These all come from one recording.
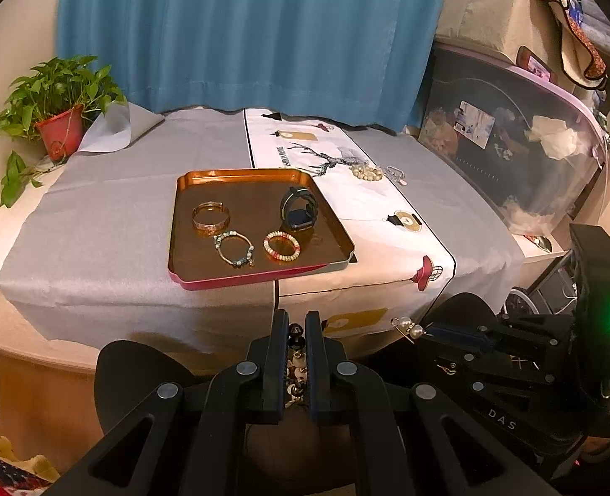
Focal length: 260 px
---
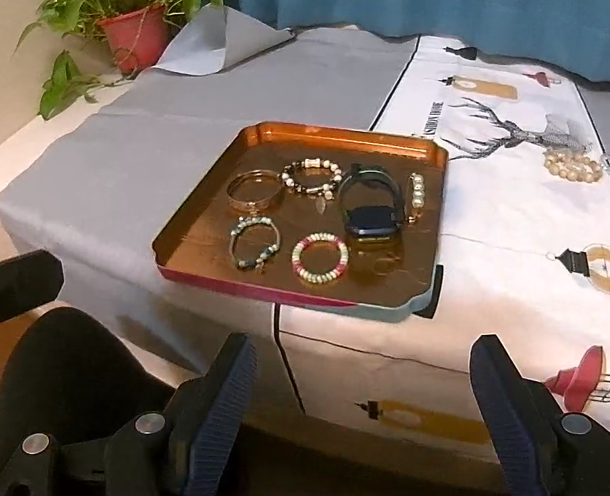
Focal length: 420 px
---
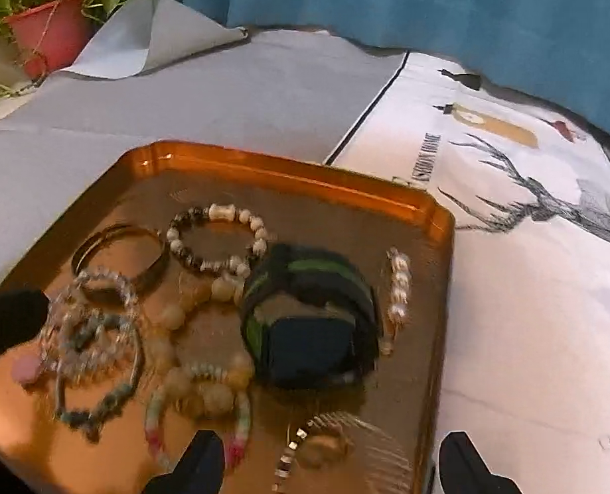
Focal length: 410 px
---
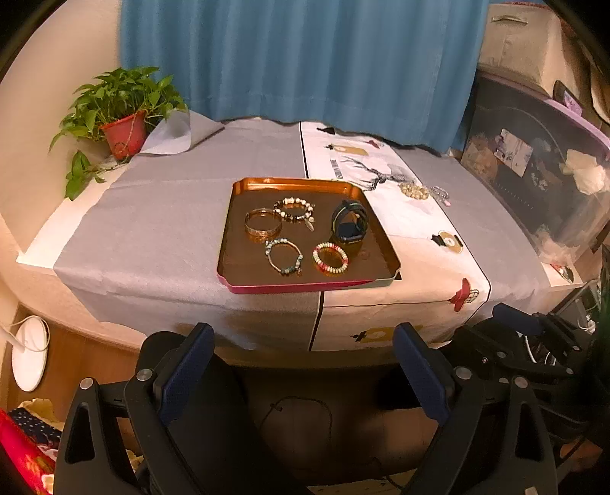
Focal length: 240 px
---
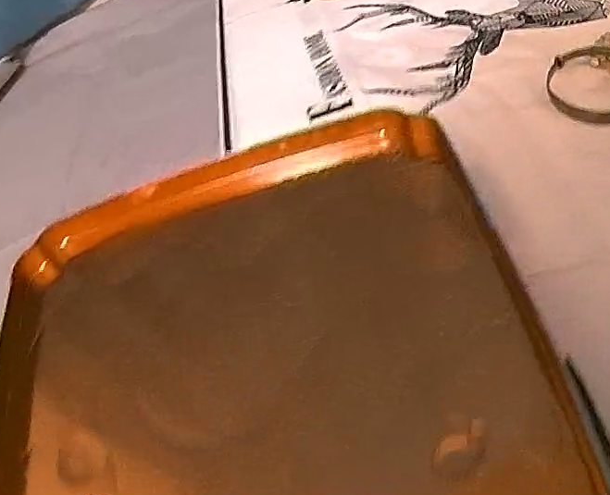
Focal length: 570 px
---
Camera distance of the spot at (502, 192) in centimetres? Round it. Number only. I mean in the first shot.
57

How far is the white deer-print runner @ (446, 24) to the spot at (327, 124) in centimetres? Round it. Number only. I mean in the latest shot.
15

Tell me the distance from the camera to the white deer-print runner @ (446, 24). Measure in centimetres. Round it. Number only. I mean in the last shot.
39

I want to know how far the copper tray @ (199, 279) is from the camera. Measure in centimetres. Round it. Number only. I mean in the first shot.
30

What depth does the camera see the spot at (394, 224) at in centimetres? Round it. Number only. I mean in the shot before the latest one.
41

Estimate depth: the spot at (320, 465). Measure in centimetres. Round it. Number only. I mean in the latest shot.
19

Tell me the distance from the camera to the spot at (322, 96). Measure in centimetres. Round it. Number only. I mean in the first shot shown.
72

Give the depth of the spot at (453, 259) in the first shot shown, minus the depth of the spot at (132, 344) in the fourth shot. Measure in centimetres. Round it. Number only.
-16

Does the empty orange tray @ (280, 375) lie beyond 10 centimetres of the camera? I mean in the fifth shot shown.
yes

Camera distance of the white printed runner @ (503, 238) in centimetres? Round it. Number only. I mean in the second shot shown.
36

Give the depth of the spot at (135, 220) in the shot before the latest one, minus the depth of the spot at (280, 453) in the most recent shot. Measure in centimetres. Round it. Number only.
15

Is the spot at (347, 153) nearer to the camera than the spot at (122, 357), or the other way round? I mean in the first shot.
spot at (122, 357)

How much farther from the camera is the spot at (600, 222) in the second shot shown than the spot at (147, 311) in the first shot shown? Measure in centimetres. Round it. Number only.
6

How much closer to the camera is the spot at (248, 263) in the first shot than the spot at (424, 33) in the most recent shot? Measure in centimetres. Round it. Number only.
5

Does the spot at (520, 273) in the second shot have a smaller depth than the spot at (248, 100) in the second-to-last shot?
yes

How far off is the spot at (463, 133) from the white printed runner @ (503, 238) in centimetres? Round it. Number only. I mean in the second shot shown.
20

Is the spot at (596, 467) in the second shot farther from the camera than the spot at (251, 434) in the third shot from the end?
no

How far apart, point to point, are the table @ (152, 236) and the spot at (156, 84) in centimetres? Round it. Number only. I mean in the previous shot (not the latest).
45

